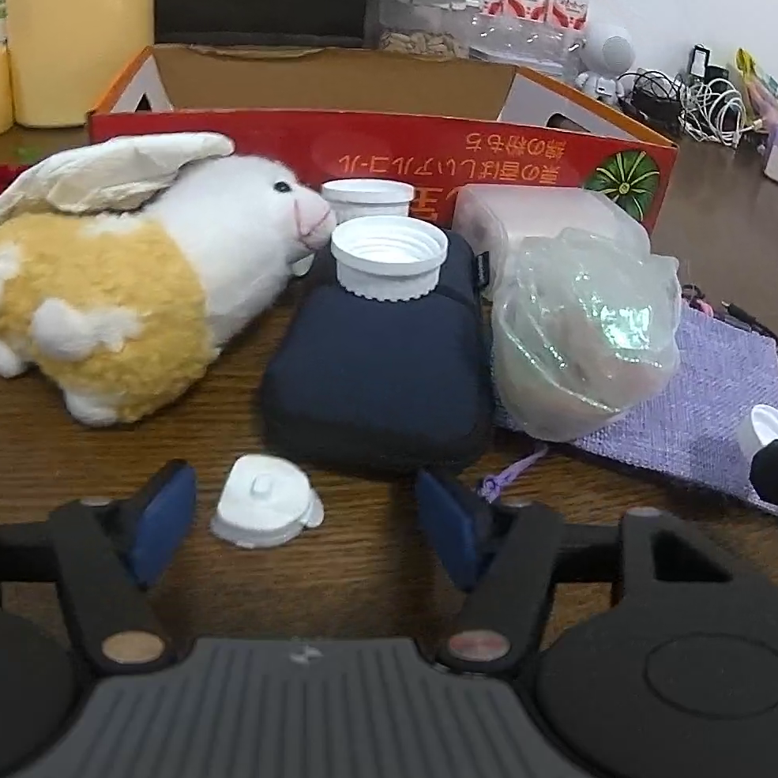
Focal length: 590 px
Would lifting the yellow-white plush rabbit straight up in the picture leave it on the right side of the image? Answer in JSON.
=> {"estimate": "no"}
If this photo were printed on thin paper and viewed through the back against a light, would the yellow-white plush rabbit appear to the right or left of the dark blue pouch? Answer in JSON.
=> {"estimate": "right"}
